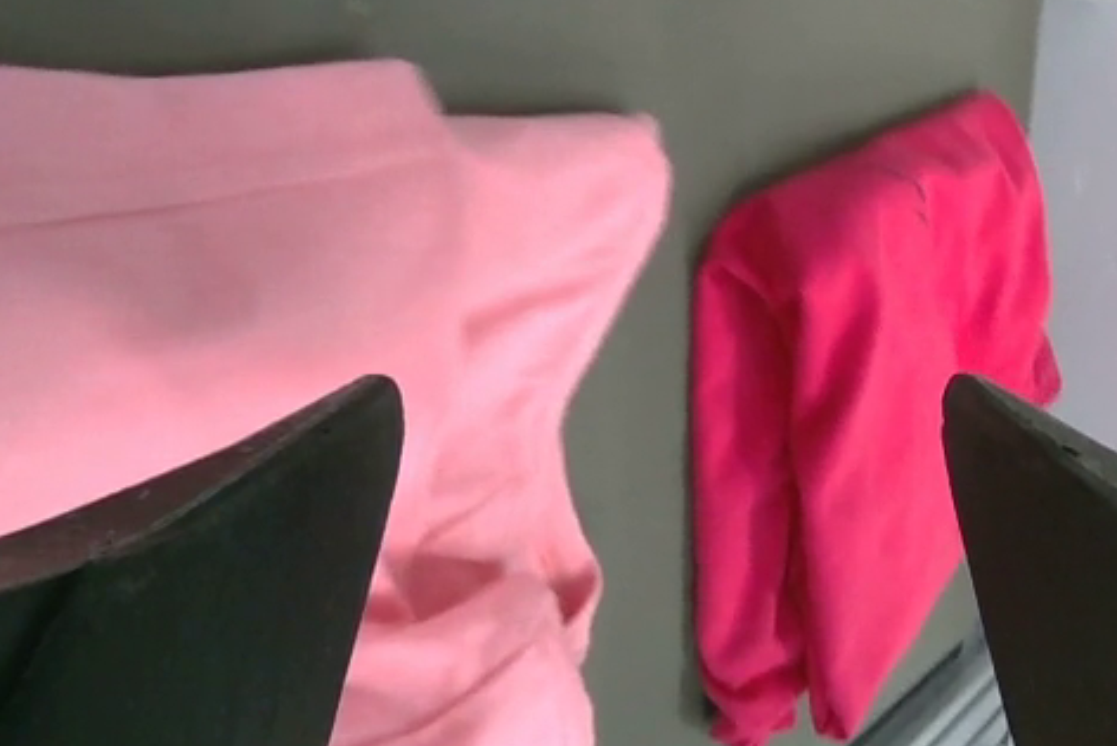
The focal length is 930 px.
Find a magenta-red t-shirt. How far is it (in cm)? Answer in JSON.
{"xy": [872, 403], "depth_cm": 30.0}
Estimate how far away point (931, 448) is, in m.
0.35
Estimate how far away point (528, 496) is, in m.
0.24
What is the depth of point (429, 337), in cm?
21.2
